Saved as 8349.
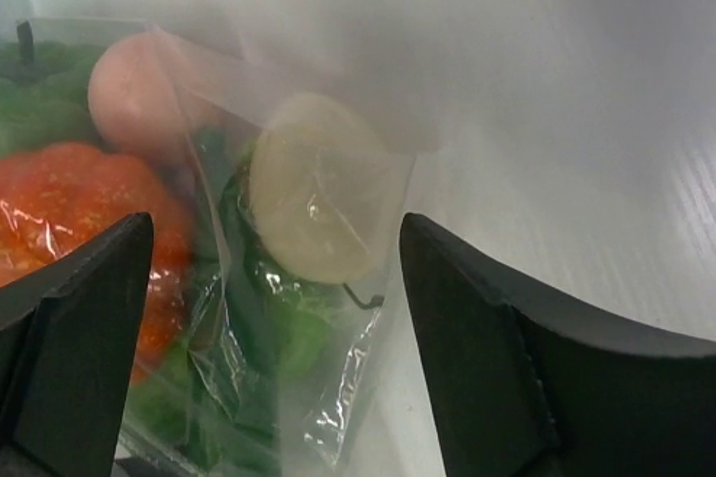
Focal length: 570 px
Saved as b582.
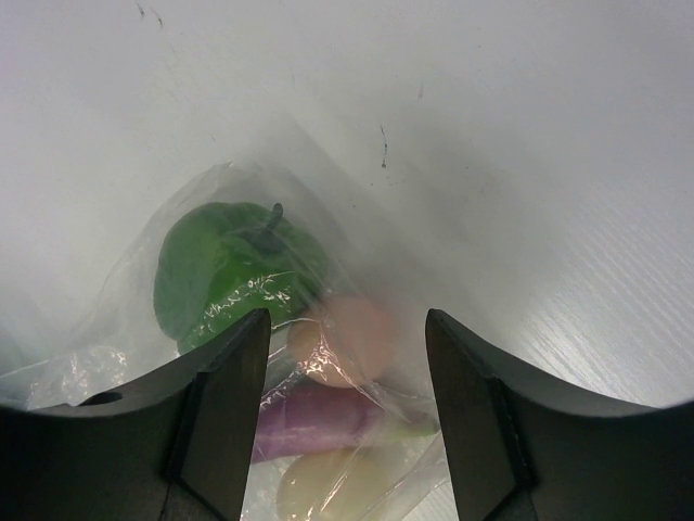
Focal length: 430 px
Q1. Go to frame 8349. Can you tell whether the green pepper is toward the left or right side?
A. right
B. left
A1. B.

